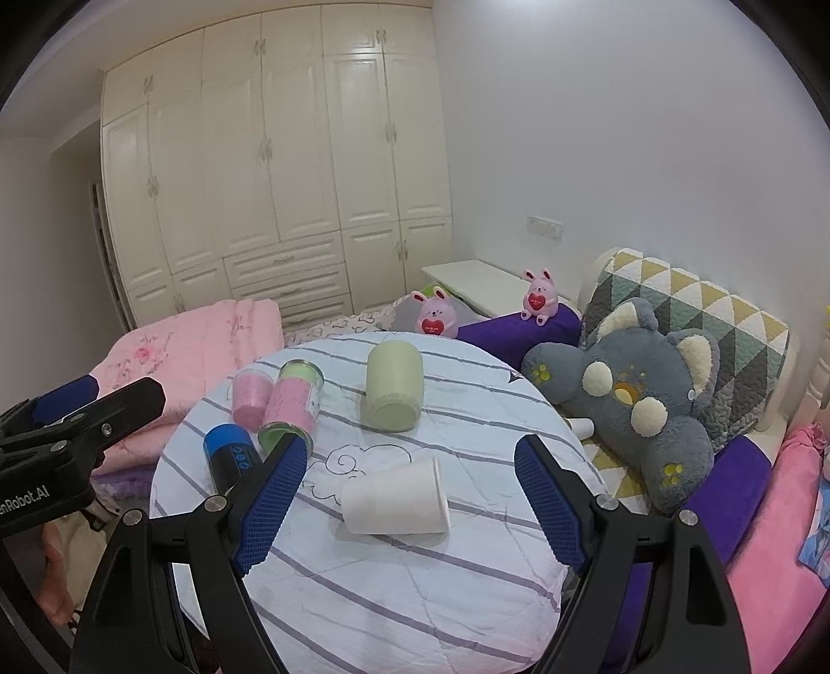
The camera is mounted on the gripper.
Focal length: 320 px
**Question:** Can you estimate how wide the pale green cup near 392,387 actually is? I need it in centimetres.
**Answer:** Approx. 7.2 cm.

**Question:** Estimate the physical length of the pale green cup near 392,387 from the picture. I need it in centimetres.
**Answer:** Approx. 12.1 cm.

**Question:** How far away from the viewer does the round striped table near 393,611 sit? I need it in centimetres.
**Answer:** Approx. 19.2 cm.

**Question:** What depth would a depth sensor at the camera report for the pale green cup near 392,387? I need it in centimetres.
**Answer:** Approx. 36.7 cm.

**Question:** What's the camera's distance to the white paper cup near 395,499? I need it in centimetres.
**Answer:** Approx. 23.8 cm.

